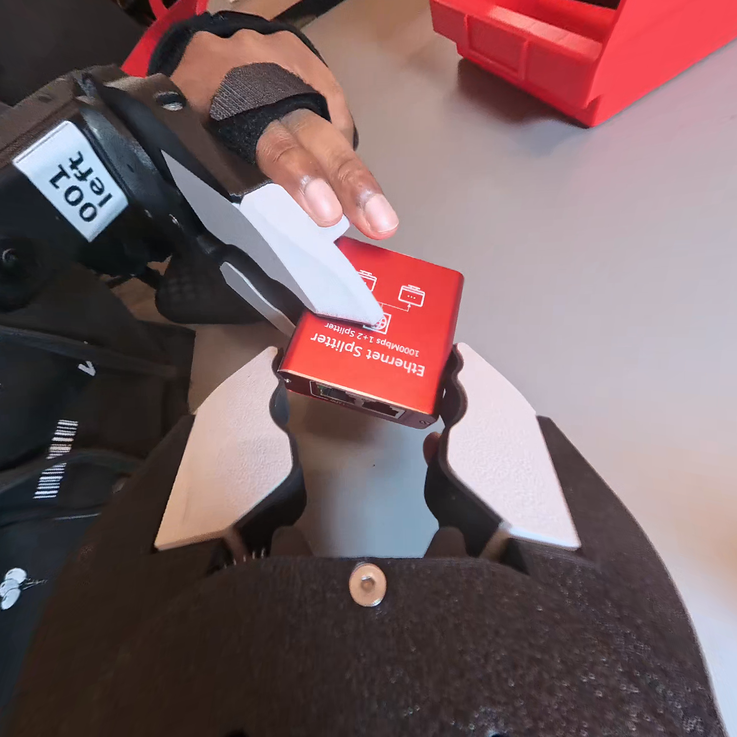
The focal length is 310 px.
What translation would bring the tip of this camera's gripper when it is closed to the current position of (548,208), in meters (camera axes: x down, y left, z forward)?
(-0.103, -0.126, 0.071)

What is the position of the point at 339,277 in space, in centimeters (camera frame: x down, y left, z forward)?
(-3.0, 0.9, 10.1)

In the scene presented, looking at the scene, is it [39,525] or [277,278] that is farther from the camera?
[39,525]

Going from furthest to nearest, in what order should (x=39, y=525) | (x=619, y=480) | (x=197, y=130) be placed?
(x=39, y=525), (x=619, y=480), (x=197, y=130)

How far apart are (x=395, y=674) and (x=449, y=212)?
268 millimetres

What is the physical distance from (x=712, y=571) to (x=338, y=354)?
0.174 m

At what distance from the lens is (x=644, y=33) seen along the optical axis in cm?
17.7

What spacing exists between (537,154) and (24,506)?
1.342ft

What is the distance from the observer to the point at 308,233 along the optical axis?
3.94 inches

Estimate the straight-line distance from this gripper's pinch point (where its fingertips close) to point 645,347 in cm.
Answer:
14.8

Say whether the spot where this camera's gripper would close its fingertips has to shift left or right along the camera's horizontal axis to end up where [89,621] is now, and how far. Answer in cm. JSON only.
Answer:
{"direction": "left", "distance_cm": 4.3}

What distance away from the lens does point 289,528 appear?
61 millimetres

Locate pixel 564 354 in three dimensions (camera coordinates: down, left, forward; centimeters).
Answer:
(-0.8, -11.2, 17.6)

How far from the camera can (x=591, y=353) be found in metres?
0.171

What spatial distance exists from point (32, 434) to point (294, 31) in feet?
0.867

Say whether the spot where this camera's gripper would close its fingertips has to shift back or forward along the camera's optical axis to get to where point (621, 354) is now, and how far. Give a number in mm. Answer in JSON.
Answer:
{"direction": "forward", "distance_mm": 22}

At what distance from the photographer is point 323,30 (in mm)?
458

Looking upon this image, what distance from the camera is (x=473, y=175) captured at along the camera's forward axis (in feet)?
0.820

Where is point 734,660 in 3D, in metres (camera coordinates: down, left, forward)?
(0.108, -0.136, 0.115)

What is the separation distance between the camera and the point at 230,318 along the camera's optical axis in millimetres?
274

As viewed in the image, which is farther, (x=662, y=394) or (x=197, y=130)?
(x=662, y=394)

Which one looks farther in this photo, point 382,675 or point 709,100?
point 709,100

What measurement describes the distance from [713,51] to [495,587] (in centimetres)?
37.5

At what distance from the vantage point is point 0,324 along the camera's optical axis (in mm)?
189

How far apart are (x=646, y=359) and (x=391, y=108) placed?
337 millimetres

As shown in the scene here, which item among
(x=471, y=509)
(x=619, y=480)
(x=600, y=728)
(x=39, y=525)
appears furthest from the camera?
(x=39, y=525)

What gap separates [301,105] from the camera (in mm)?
109
